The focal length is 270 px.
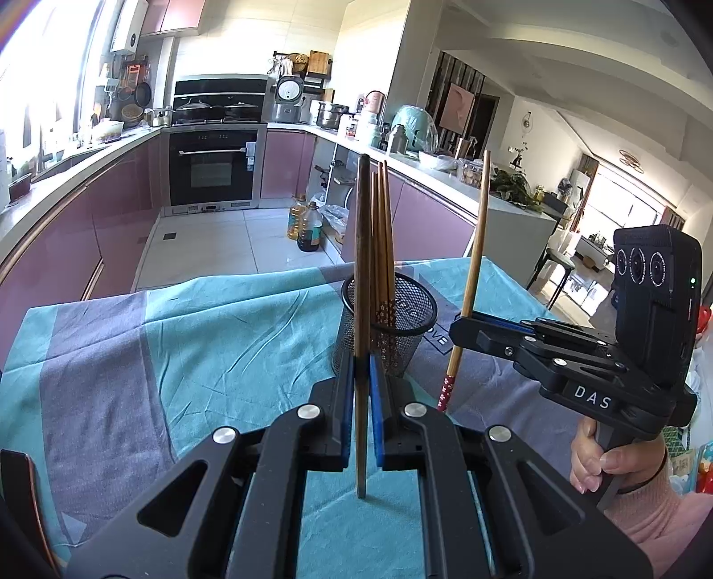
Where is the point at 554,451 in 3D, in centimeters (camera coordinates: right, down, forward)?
(23.8, 20.1, 22.5)

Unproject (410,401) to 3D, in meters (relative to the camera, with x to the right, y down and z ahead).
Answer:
(0.018, 0.041, 0.091)

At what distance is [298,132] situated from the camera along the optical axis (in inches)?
83.30

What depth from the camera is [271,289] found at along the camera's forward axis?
36.0 cm

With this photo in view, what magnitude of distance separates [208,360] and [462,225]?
0.859 m

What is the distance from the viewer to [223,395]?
0.738 ft

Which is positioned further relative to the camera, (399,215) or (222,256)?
(222,256)

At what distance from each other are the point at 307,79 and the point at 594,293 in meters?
4.758

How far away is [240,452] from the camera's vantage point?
0.068 metres

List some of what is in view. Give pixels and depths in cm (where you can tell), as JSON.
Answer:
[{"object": "oven", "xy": [214, 169], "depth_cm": 198.0}, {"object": "dark brown chopstick", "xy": [362, 290]}, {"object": "black mesh holder", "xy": [388, 331]}, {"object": "floor", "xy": [277, 236], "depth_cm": 206.1}]

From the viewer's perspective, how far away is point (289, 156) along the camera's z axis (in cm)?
222.6

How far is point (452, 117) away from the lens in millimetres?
3249

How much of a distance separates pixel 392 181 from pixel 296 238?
107.2 centimetres

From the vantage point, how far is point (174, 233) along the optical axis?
1785 mm

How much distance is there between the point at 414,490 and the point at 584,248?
200.64 inches

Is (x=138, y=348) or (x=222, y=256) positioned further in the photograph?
(x=222, y=256)

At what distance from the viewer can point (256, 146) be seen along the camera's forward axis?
203.0cm

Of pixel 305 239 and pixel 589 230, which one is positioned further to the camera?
pixel 589 230
